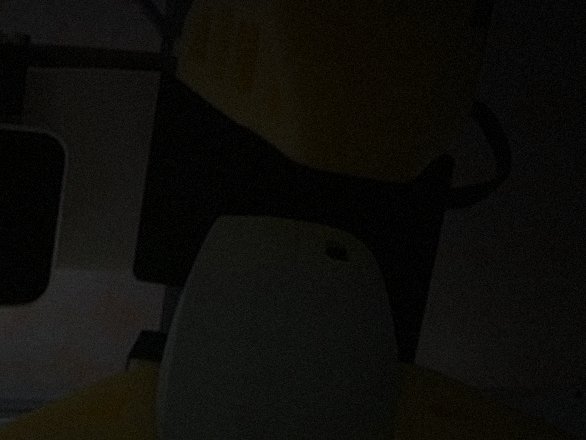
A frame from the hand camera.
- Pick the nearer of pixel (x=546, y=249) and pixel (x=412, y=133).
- Pixel (x=412, y=133).
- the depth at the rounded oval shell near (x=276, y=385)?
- Around 79 mm.
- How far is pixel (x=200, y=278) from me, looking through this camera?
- Around 88 mm.
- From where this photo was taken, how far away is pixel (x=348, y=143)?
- Around 101 mm.
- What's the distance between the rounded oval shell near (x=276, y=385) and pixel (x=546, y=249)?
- Around 703 mm.
